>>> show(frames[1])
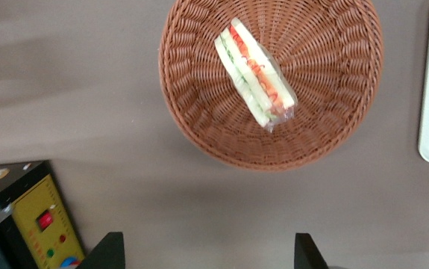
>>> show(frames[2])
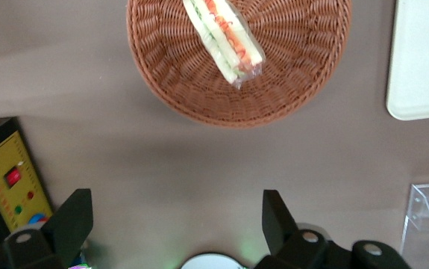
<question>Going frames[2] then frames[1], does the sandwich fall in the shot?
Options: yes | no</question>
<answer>yes</answer>
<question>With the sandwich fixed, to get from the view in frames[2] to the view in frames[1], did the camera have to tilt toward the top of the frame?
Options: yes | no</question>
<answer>yes</answer>
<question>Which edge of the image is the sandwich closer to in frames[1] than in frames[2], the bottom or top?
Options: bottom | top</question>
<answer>bottom</answer>
